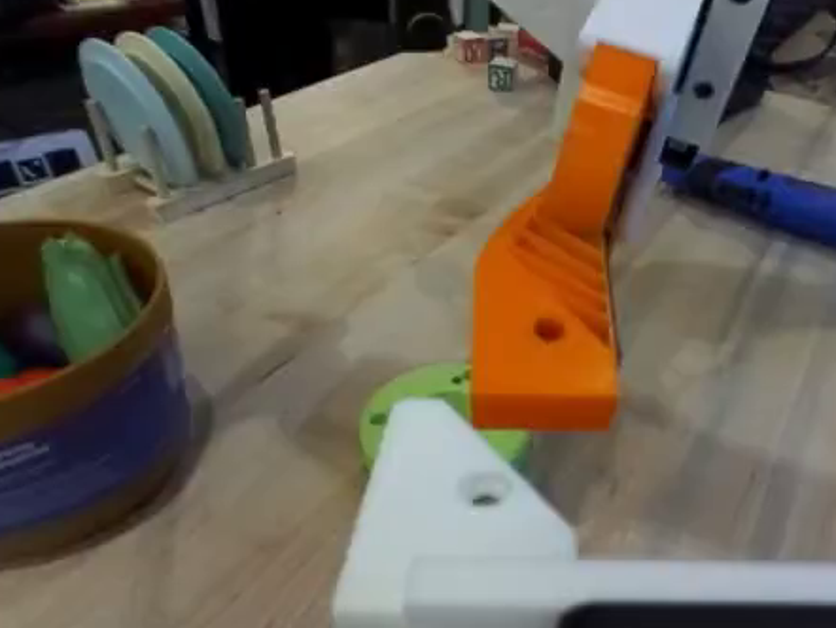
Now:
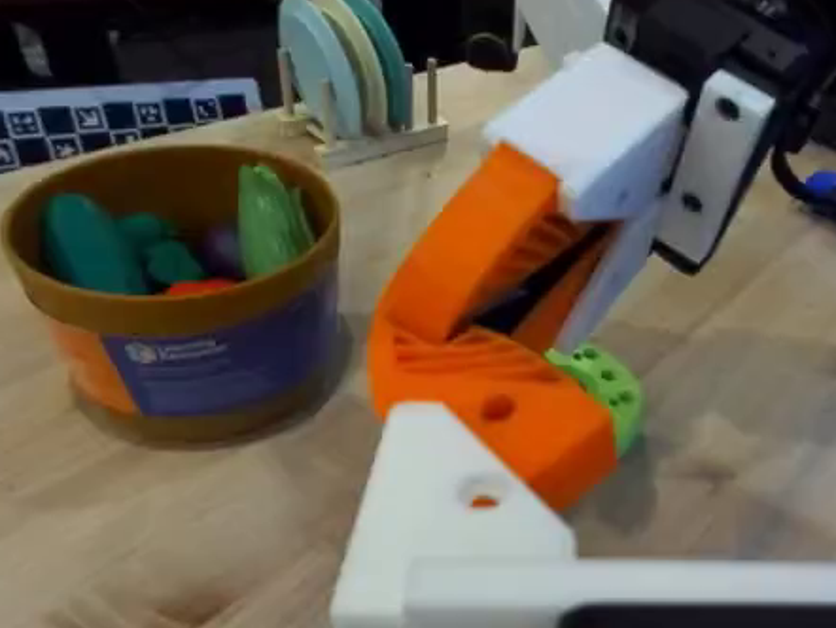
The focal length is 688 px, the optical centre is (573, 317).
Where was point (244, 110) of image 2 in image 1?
[78, 165]
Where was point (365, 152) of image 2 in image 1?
[206, 197]
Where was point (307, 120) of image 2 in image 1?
[134, 171]
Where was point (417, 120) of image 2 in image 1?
[259, 155]
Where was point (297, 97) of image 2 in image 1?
[118, 149]
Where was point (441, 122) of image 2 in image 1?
[286, 154]
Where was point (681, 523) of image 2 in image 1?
[585, 530]
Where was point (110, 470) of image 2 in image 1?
out of view
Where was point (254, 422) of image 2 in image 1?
[106, 518]
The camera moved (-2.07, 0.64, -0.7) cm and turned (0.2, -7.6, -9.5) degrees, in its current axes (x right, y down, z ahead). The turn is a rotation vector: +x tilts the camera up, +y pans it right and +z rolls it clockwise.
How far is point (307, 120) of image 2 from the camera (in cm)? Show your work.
In image 1: (134, 171)
Lens distortion: small
With the camera's turn undone = (134, 171) rotated by (-0.2, 7.6, 9.5) degrees = (280, 125)
Parallax in x = 280 - 307 = -27 px
Pixels from centre = 280 - 573 = -293 px
Depth = (focal length * move right - pixels from centre * move ahead) / parallax = (688 * (-2.07) - (-293) * (-0.7)) / (-27) = (-1424.16 - 205.1) / (-27) = -1629.26 / (-27) = 60.3 cm
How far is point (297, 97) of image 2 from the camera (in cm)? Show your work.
In image 1: (118, 149)
Lens distortion: small
With the camera's turn undone = (118, 149) rotated by (-0.2, 7.6, 9.5) degrees = (270, 103)
Parallax in x = 270 - 297 = -27 px
Pixels from centre = 270 - 573 = -303 px
Depth = (focal length * move right - pixels from centre * move ahead) / parallax = (688 * (-2.07) - (-303) * (-0.7)) / (-27) = (-1424.16 - 212.1) / (-27) = -1636.26 / (-27) = 60.6 cm
